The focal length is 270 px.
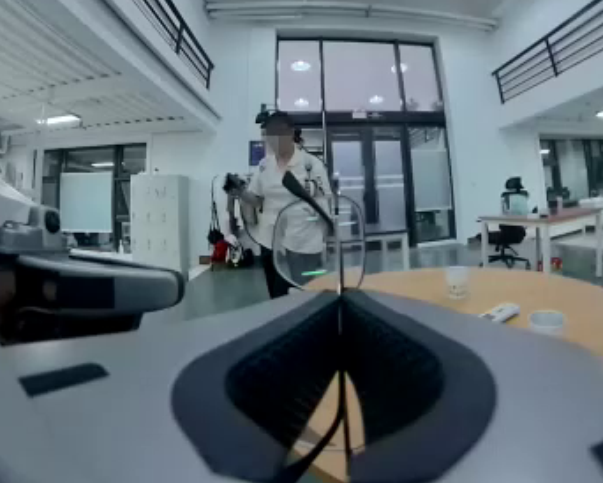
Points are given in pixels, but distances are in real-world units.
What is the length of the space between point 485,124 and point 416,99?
4.938 feet

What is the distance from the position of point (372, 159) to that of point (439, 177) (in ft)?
4.66

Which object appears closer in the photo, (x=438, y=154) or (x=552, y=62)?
(x=552, y=62)

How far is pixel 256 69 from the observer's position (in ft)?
14.16

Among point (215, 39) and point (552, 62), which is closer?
point (552, 62)

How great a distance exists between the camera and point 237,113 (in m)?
4.50

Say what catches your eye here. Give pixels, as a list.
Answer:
- glasses (300,245)

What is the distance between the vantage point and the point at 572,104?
2.48 meters

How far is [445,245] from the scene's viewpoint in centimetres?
465.3

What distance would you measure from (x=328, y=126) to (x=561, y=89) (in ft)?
13.65

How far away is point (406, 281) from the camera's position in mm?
1006

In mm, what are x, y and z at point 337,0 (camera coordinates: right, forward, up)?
(567, 3645, 4498)

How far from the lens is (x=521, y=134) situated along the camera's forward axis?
4.00 metres

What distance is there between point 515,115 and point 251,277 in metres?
5.47

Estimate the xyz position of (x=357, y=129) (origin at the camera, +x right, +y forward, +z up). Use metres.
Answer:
(1.043, 4.643, 2.105)

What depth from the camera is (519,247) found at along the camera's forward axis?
3.01 meters

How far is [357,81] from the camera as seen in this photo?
4.45 metres
